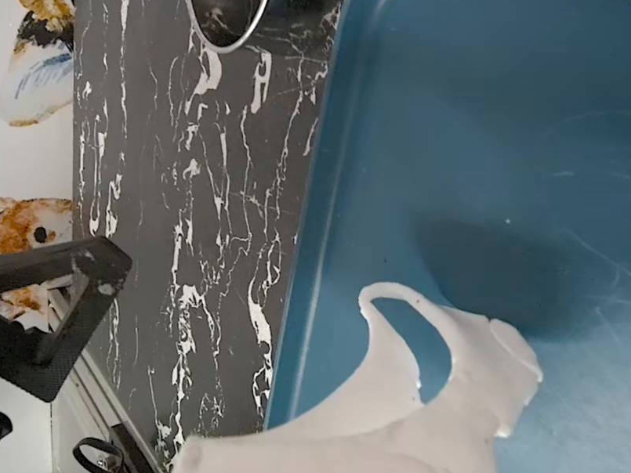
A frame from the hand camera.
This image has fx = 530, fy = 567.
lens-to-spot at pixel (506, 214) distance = 17 cm
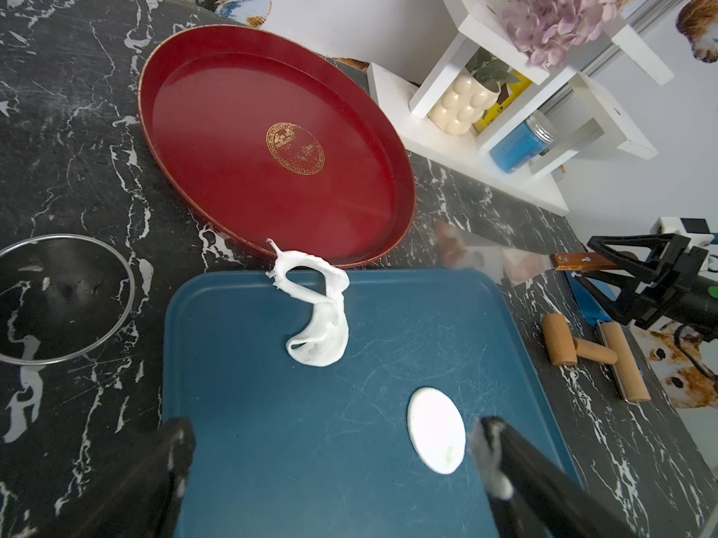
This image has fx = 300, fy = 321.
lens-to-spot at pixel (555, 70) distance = 46 cm
